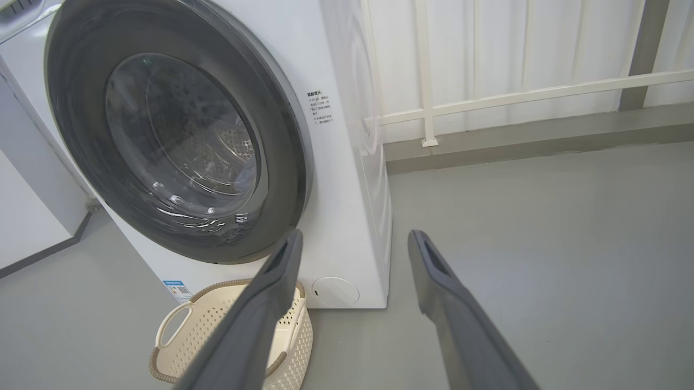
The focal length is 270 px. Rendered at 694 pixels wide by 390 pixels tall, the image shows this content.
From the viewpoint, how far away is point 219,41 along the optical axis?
1.062 feet

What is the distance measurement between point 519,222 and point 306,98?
28.45 inches

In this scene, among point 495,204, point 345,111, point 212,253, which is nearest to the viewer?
point 345,111

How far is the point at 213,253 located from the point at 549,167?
1167 millimetres

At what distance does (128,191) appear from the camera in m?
0.514

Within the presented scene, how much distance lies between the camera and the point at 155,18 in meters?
0.332

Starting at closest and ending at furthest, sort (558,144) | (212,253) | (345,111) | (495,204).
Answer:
1. (345,111)
2. (212,253)
3. (495,204)
4. (558,144)

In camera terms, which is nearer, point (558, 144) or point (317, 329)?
point (317, 329)

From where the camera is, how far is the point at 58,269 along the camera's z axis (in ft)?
3.707

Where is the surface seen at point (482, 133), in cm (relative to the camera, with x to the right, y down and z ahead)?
(61.9, -27.1, 118.8)

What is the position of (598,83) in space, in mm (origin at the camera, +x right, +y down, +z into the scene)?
(951, -414, 948)

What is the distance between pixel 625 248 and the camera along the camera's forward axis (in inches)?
23.63

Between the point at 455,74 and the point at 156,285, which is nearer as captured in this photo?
the point at 156,285

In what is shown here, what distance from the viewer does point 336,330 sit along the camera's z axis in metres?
0.587

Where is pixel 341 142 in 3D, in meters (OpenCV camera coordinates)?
(-0.006, -0.079, 0.406)

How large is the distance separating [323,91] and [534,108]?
3.828 ft

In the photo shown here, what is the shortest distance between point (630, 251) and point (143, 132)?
3.631 feet

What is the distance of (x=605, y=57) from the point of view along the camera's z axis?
36.06 inches

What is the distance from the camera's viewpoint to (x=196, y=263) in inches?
24.10

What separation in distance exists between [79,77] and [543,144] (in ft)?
4.492

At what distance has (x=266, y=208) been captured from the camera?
0.456m

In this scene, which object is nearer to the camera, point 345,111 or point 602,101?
point 345,111

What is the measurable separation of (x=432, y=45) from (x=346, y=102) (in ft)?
2.740
